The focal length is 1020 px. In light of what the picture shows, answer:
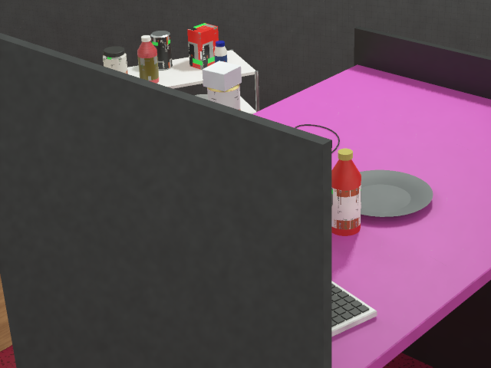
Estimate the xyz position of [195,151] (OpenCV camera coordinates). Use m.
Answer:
(-0.079, -0.051, 1.598)

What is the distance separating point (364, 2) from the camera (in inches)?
175.11

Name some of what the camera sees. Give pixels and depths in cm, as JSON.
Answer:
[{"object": "plate", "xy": [393, 193], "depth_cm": 223.9}]

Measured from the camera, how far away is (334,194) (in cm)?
205.8

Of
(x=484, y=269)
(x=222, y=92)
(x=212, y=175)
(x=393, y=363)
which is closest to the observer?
(x=212, y=175)

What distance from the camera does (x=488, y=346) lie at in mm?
3019

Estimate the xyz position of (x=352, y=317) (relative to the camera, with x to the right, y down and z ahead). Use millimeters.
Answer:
(189, 236, 1806)

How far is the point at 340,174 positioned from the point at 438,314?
0.357 m

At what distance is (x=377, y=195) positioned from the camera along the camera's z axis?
2232mm

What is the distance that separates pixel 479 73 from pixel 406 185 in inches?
23.02

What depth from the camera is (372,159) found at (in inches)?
94.58

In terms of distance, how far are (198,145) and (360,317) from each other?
1.514 ft

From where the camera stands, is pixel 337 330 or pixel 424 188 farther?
pixel 424 188

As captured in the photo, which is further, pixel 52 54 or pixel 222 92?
pixel 222 92

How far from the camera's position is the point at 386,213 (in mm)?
2144

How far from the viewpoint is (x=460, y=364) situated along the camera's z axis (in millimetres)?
3122

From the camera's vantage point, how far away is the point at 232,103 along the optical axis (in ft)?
7.553

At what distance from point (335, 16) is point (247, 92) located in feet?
2.008
